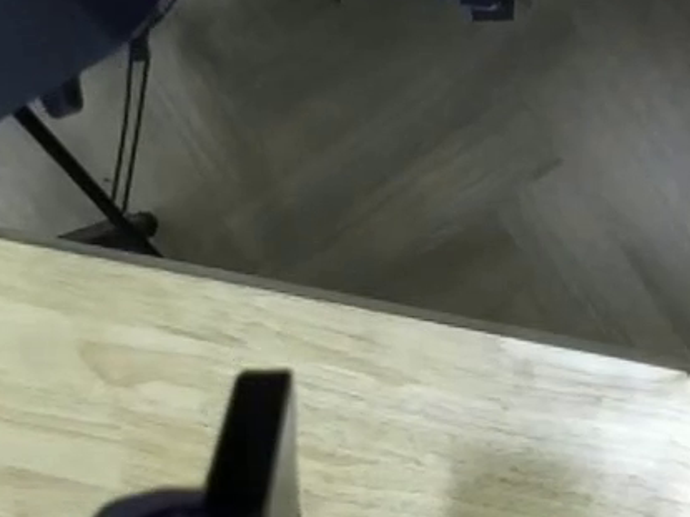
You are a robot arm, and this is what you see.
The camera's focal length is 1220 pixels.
Relative to the camera, is the surface at (649, 482) nearer than the surface at (364, 271)? Answer: Yes.
the depth at the surface at (205, 250) (cm)? Leave out the unit. Answer: 144
The surface at (516, 123) vs the surface at (117, 452): is the first one farther from the camera? Answer: Yes.
Where along the depth axis is the surface at (526, 283), counting from the camera (cm)? Leave out the unit. Answer: 136
Report the depth value at the surface at (346, 381). [cm] Leave out the unit. Answer: 69
Roughly how far is the surface at (205, 250) from the surface at (516, 123) in the actual scene (cm)? Leave out the unit. Answer: 39
